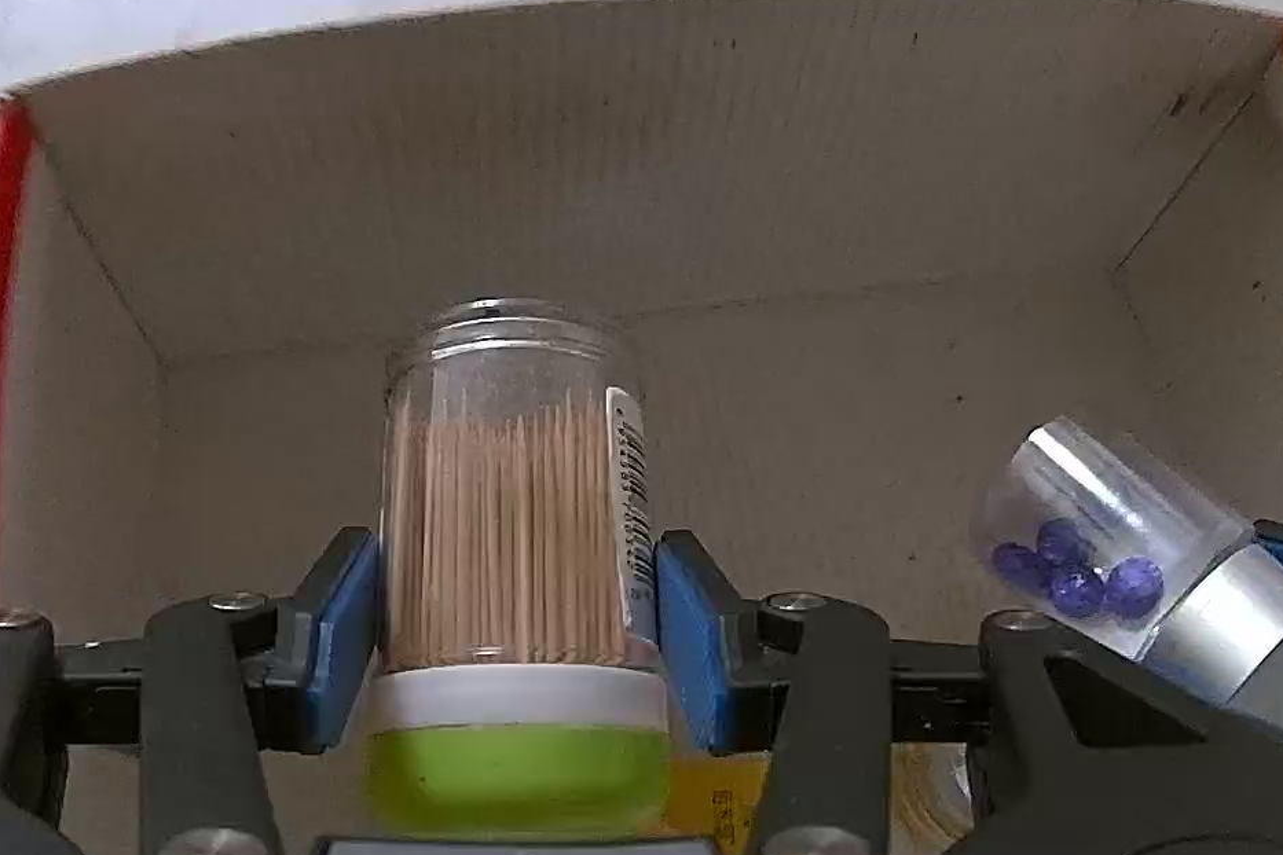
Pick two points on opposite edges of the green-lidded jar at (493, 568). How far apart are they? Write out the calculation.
Physical size: about 3.7 cm
Edge pixels: (385, 568), (652, 568)
Size in pixels = 652 - 385 = 267 px
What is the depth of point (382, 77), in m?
0.18
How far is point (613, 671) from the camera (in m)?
0.13
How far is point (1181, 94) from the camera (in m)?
0.21
